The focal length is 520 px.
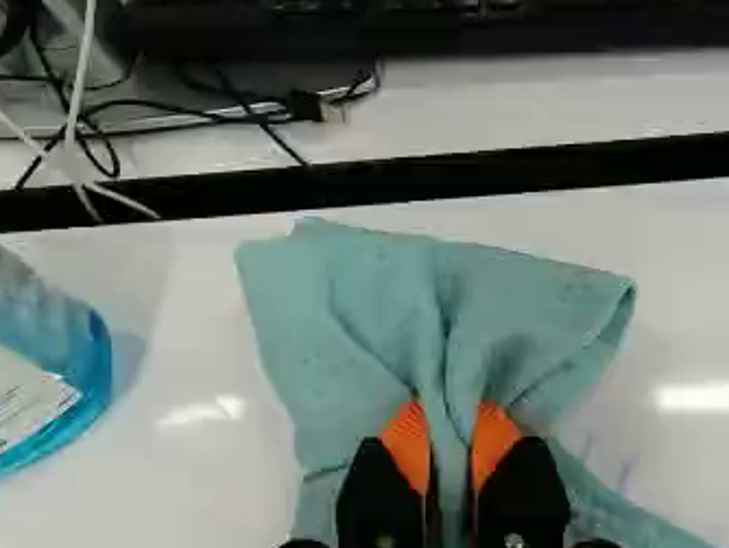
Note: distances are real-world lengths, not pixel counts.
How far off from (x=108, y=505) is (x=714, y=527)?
0.241m

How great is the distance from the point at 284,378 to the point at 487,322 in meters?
0.072

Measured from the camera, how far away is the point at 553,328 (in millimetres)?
155

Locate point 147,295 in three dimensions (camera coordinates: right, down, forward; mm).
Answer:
(-107, 12, 280)

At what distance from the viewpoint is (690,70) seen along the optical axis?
0.284m

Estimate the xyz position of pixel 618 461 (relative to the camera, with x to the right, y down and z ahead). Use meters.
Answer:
(0.100, 0.074, 0.186)

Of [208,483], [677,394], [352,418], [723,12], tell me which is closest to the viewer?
[352,418]

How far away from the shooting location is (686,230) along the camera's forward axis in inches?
9.30

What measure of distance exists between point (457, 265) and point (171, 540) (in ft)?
0.517

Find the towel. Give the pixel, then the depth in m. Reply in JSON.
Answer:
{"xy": [350, 304], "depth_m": 0.180}

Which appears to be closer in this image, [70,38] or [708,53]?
[708,53]

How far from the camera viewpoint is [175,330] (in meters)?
0.265

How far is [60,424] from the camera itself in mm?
230

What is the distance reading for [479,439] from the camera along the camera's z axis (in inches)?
5.27

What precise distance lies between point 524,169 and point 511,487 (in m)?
0.202

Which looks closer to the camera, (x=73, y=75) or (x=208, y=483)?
(x=208, y=483)

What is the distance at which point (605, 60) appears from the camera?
300 mm

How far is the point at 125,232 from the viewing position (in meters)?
0.307
